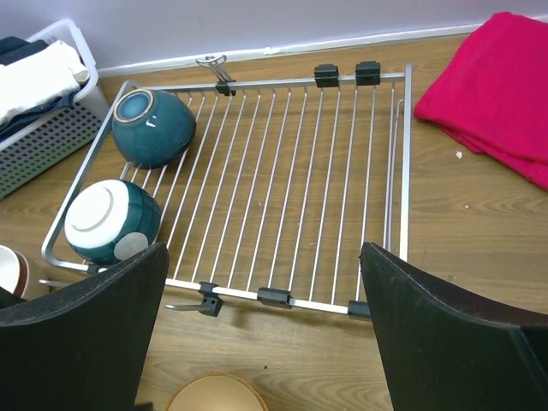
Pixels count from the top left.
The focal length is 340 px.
Input: Point to a dark teal bowl, then give the depth in centimeters. If something is missing from the image, reply "n/a".
Output: x=154, y=129, 45cm
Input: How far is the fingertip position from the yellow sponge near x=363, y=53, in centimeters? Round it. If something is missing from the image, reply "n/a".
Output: n/a
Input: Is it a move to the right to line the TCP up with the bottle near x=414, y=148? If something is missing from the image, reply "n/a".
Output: n/a
